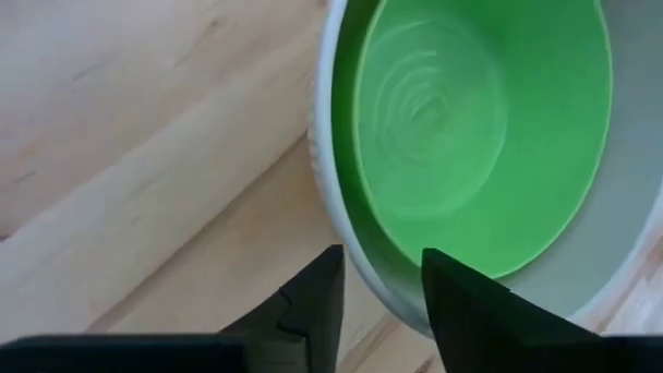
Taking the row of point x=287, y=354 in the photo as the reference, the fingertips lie above it.
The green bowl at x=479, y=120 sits 177 mm from the camera.
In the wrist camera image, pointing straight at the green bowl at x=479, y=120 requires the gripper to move up.
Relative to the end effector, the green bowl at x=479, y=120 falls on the right.
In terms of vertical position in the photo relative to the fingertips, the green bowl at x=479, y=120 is further up.
